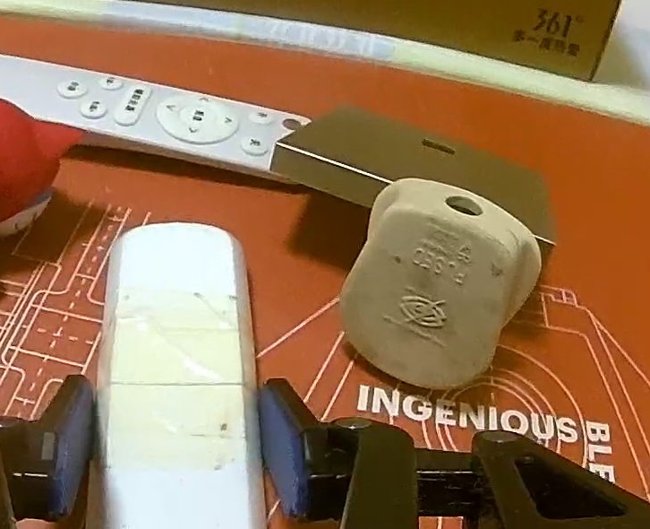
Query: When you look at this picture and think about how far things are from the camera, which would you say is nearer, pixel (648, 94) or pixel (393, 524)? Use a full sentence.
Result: Of pixel (648, 94) and pixel (393, 524), nearest the camera position is pixel (393, 524).
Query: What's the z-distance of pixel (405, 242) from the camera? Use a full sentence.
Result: The scene depth at pixel (405, 242) is 161 millimeters.
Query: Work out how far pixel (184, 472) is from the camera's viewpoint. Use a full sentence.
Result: The camera sees pixel (184, 472) at a depth of 119 millimeters.
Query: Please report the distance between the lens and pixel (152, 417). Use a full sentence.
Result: Relative to the camera, pixel (152, 417) sits at a depth of 127 millimeters.
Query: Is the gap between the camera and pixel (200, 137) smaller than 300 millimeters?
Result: Yes
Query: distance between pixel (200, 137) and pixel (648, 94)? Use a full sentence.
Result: The distance from pixel (200, 137) to pixel (648, 94) is 254 millimeters.
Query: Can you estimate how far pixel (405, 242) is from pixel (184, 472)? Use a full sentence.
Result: Going straight from pixel (184, 472) to pixel (405, 242) covers 76 millimeters.
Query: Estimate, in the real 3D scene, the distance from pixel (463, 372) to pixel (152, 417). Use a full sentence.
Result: Going straight from pixel (463, 372) to pixel (152, 417) covers 82 millimeters.
